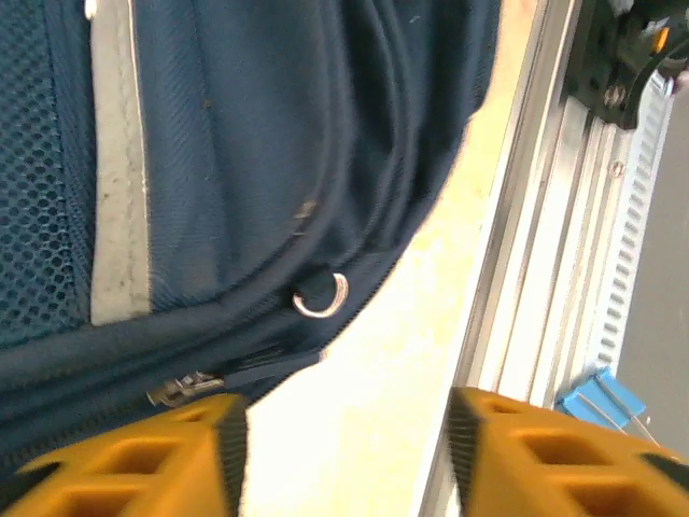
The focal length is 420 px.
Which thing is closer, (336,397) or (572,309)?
(336,397)

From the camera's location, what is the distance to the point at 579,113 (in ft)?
0.937

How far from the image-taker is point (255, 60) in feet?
0.322

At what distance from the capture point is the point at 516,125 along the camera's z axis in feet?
0.846

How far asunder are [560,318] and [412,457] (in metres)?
0.137

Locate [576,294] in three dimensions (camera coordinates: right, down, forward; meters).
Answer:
(0.161, 0.026, 0.284)

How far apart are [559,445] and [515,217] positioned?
20.7cm

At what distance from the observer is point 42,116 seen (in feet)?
0.262

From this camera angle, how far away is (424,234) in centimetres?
22.6

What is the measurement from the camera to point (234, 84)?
0.096 meters

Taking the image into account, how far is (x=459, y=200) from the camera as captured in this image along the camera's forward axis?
23.6 cm

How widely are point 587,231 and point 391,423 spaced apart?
193mm

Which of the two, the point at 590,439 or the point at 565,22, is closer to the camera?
the point at 590,439

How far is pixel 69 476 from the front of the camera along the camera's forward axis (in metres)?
0.060

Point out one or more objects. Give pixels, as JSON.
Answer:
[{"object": "small metal ring", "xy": [321, 294]}]

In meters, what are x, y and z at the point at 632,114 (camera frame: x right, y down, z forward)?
(0.211, -0.102, 0.300)

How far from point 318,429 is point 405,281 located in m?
0.084

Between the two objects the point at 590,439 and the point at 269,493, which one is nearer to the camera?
the point at 590,439
